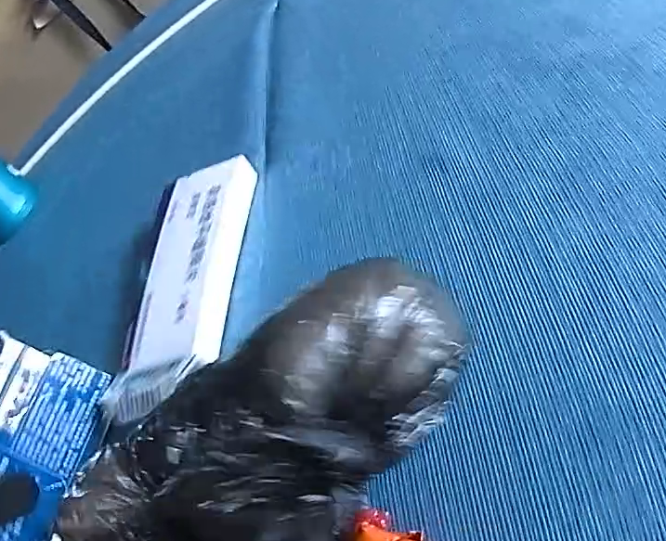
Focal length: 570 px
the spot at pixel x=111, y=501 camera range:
11.5 centimetres
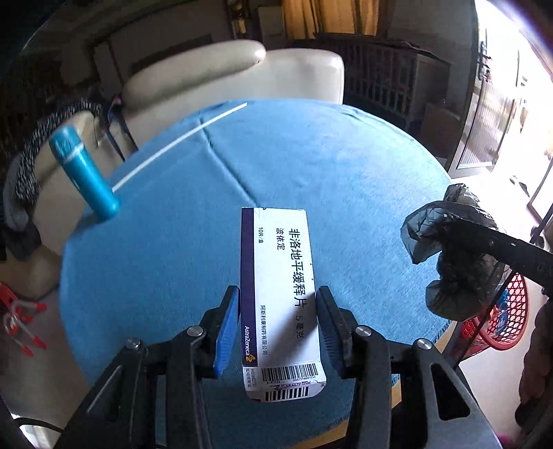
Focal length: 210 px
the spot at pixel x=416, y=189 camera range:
30.0 centimetres
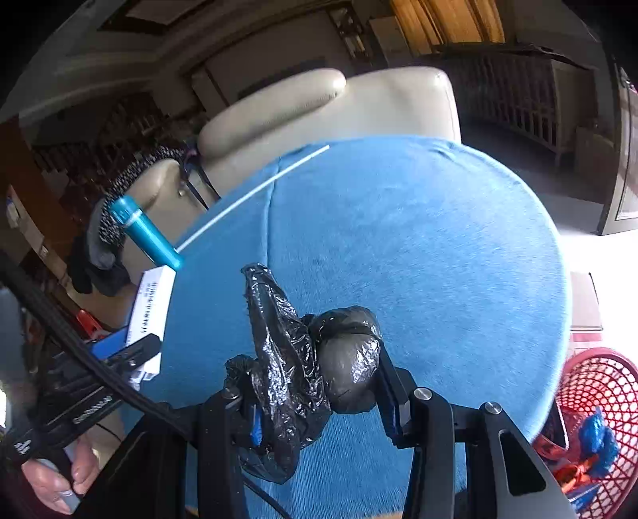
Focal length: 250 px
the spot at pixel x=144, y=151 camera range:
254.4 centimetres
